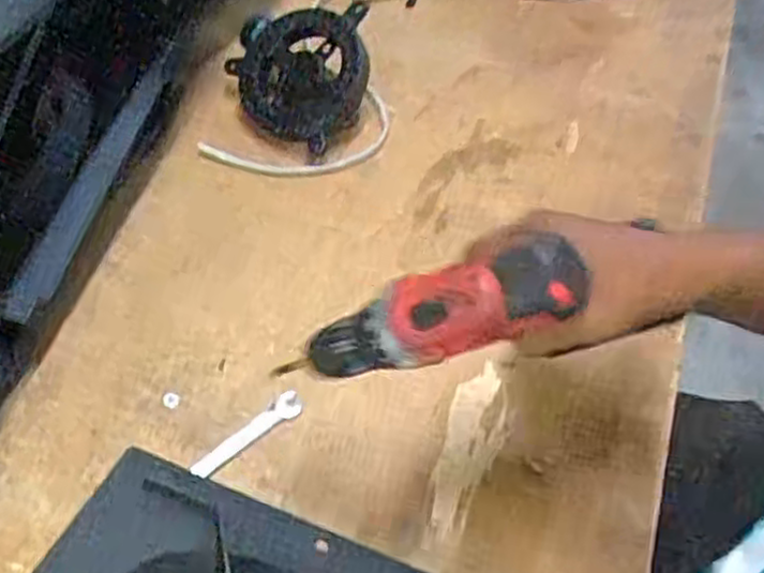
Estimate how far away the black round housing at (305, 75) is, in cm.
81.5
